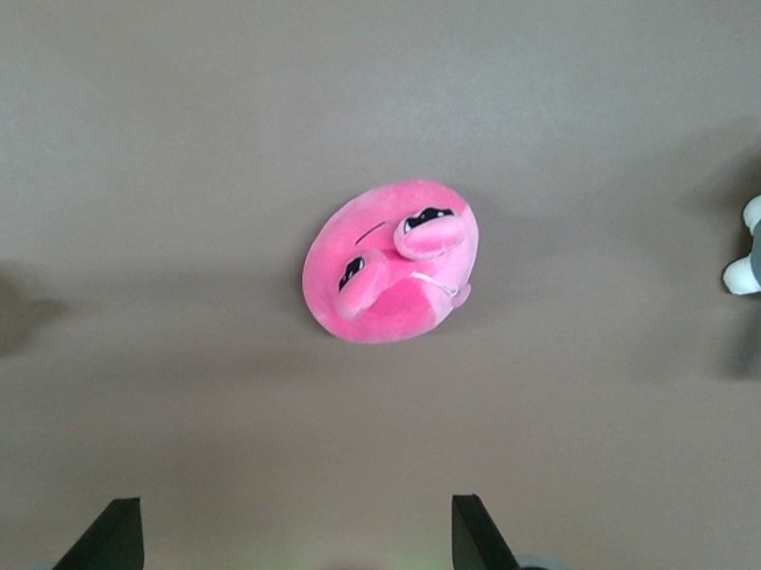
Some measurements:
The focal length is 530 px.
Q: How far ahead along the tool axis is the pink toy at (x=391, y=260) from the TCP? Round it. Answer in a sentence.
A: The gripper's remaining advance to be level with the pink toy at (x=391, y=260) is 30 centimetres.
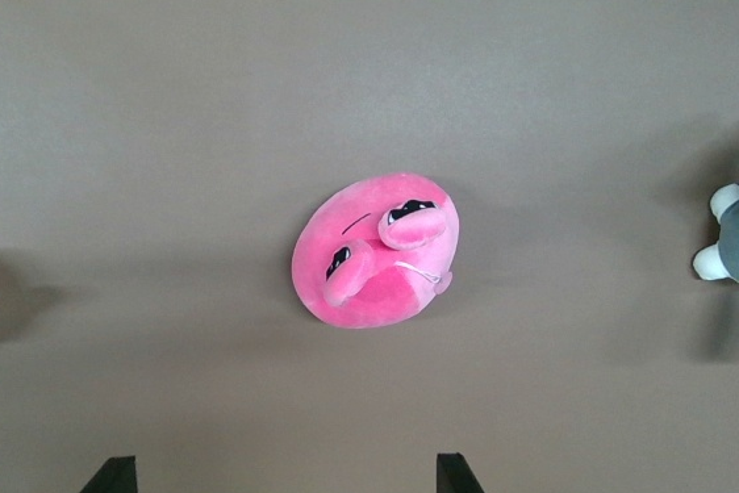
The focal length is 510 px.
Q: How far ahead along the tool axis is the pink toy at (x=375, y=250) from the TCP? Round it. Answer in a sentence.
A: The gripper's remaining advance to be level with the pink toy at (x=375, y=250) is 31 centimetres.
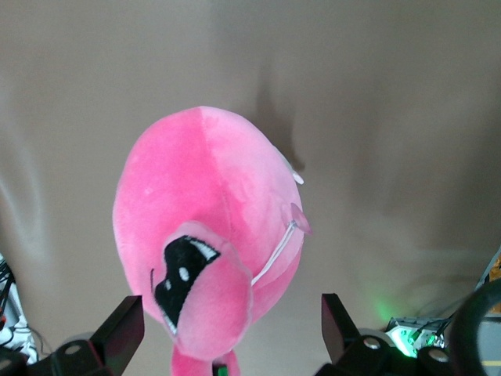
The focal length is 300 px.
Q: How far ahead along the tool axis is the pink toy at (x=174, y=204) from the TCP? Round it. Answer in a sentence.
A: The gripper's remaining advance to be level with the pink toy at (x=174, y=204) is 3 centimetres.
